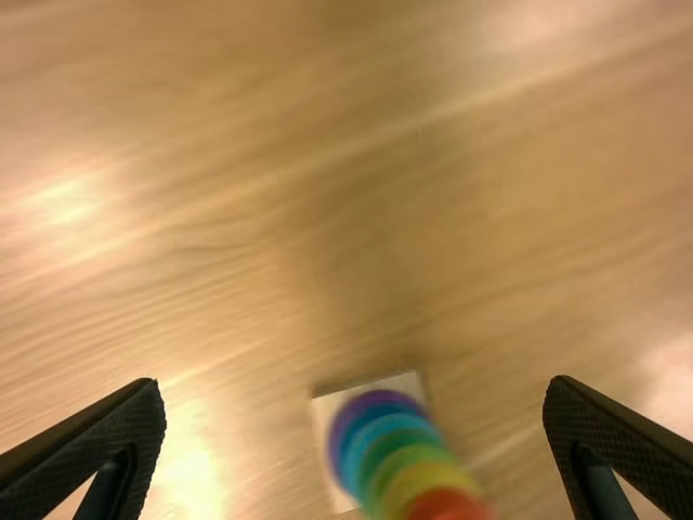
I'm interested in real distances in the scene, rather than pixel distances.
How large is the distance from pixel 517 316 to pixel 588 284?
0.076 metres

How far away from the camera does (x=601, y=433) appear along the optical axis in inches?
2.61

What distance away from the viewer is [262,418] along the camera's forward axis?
0.314 m

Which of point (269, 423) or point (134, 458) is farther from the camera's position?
point (269, 423)

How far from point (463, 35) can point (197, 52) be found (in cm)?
22.3

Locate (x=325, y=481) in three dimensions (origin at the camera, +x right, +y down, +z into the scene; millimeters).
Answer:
(-19, 169, 318)

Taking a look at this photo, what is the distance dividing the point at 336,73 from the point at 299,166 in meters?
0.084

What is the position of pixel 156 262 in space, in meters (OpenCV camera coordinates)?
(-0.141, 0.004, 0.308)

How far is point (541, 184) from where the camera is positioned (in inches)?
14.55

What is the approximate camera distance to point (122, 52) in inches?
12.36

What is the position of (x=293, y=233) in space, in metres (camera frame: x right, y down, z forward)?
(-0.043, -0.019, 0.328)

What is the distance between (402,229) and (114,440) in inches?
11.50

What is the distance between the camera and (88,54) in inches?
12.18

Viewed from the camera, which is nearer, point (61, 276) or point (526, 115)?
point (61, 276)

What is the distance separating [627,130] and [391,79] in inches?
9.00

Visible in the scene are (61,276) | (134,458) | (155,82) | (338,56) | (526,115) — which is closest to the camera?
(134,458)

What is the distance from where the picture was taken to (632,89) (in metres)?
0.394

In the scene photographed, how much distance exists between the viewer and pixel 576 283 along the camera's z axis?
36.9 cm

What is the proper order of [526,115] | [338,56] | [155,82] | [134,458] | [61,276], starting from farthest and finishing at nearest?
1. [526,115]
2. [338,56]
3. [155,82]
4. [61,276]
5. [134,458]

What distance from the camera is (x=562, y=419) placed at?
0.254 feet

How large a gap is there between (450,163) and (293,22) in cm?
17.1

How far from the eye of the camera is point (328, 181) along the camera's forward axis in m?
0.335

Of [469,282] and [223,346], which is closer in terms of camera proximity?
[223,346]
